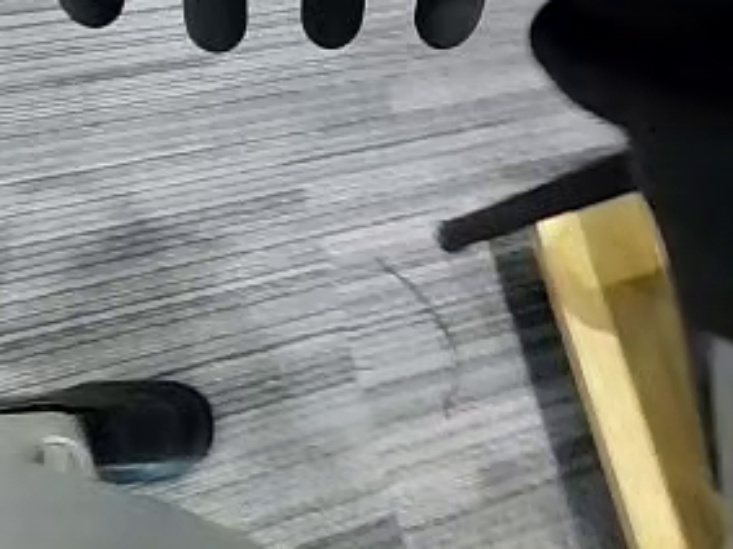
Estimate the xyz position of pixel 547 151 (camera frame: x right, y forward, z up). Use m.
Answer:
(0.143, 0.670, 0.100)

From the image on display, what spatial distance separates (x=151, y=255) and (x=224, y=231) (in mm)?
55

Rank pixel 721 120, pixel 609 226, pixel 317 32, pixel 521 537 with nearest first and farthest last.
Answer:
pixel 721 120
pixel 317 32
pixel 609 226
pixel 521 537

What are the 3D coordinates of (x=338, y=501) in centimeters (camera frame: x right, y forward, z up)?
(-2.2, 57.7, -15.6)

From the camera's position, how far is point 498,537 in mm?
615

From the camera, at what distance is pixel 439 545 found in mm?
598

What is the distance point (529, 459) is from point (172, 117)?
363 mm

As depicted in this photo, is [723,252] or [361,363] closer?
[723,252]

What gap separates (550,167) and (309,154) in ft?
0.655

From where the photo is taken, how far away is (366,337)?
0.599 meters

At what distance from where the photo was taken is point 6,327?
0.514 m

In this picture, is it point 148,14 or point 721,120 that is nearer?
point 721,120

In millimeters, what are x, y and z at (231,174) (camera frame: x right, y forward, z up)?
(-98, 578, 73)

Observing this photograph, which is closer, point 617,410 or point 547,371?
point 617,410

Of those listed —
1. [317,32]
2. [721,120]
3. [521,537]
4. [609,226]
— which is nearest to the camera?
[721,120]

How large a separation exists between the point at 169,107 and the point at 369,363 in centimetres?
23.6

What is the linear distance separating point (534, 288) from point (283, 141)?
0.225 m

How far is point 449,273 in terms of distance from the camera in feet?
2.060

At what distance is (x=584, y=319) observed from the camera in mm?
546

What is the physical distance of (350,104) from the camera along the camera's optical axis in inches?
24.27

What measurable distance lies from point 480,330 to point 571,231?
0.414ft

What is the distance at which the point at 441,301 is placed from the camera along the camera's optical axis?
62.3cm

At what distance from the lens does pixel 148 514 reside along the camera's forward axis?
0.599ft
